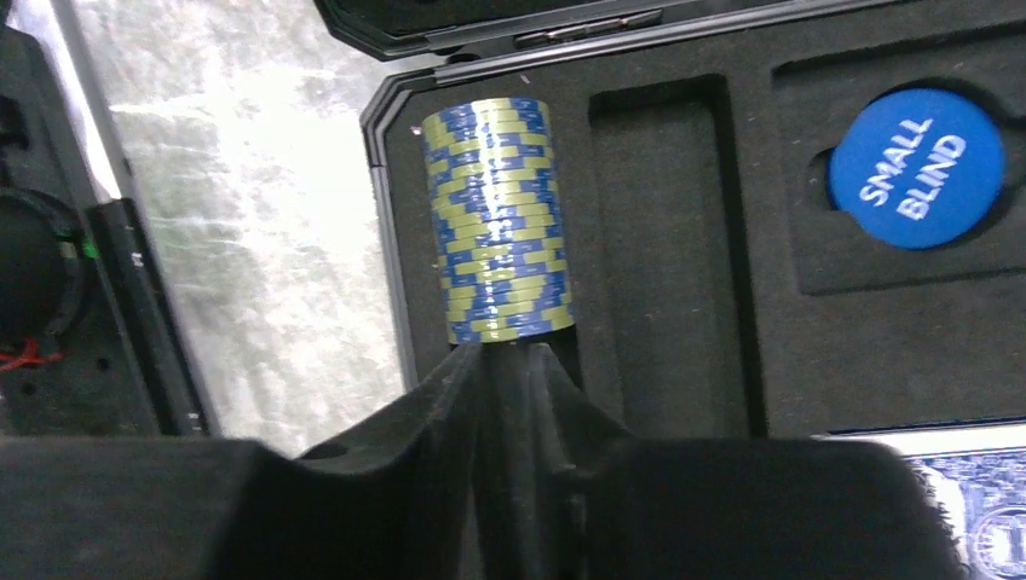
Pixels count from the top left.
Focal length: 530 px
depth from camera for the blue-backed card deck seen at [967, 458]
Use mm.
141mm
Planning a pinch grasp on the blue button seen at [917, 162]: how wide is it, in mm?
48mm
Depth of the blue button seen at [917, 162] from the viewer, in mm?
159mm
